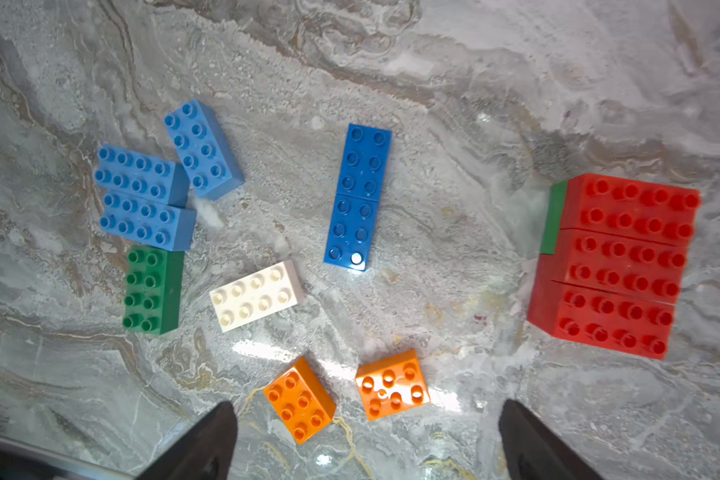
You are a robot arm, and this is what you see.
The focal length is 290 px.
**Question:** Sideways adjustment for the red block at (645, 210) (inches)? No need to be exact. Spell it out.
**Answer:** seven inches to the right

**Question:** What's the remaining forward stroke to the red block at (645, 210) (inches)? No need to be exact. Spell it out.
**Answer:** four inches

